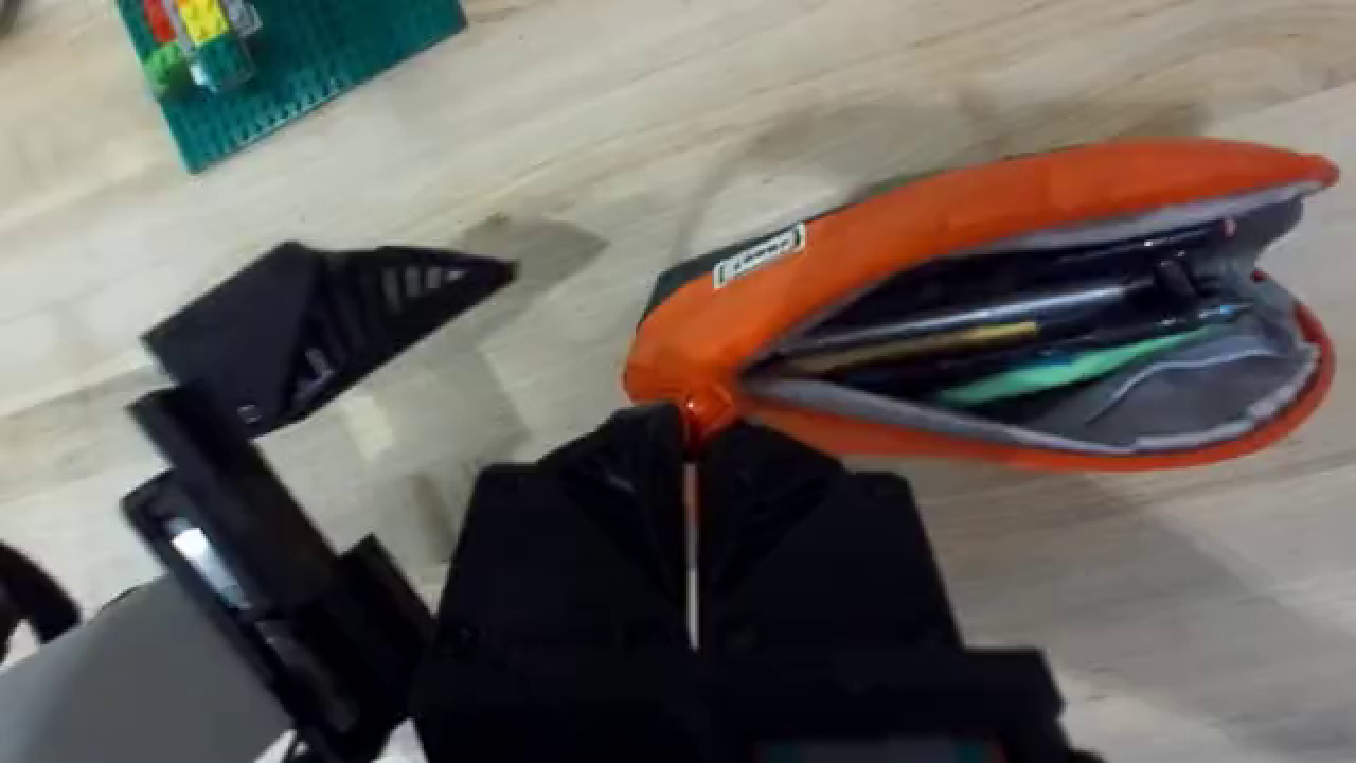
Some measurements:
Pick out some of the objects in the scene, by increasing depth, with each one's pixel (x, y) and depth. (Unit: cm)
1. black pen: [1087, 297]; 26.8 cm
2. colorful lego brick: [223, 64]; 29.5 cm
3. colorful lego brick: [166, 68]; 34.1 cm
4. green lego baseplate: [306, 54]; 35.6 cm

